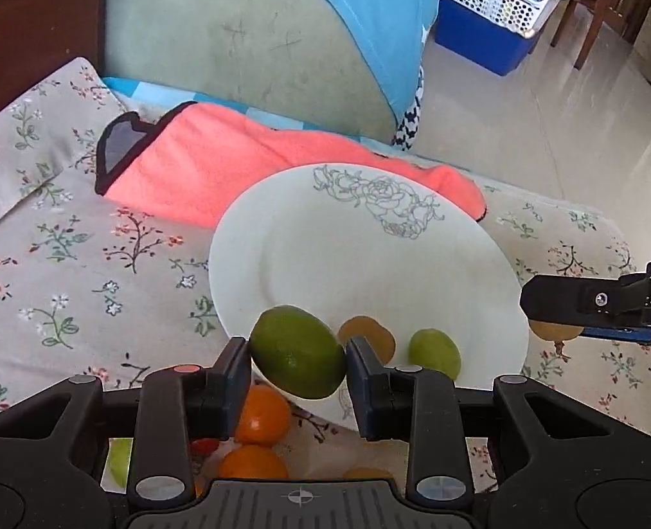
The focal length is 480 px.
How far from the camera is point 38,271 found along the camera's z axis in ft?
0.825

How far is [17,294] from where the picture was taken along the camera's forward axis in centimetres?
23.8

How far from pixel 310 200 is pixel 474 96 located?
4.361 ft

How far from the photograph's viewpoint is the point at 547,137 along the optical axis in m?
1.393

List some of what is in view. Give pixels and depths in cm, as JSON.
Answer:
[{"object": "lime", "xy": [297, 359], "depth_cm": 14.1}, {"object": "glossy floor", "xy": [559, 123], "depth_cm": 150.7}]

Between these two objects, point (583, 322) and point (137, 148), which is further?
point (137, 148)

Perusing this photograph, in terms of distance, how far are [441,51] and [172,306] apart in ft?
5.618

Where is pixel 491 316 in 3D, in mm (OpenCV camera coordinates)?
(108, 35, 300)

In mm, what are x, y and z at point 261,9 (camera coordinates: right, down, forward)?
(-56, -229, 386)

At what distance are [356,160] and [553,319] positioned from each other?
0.227 metres

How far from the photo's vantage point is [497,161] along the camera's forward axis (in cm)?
118.7

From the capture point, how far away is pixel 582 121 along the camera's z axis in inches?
63.57

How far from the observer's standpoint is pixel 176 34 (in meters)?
0.416

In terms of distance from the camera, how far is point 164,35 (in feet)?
1.370

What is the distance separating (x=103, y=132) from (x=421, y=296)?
11.23 inches

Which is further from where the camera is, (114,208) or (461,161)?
(461,161)

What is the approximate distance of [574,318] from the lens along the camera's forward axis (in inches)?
6.51

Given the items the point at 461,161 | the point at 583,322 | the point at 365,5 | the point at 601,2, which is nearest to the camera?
the point at 583,322
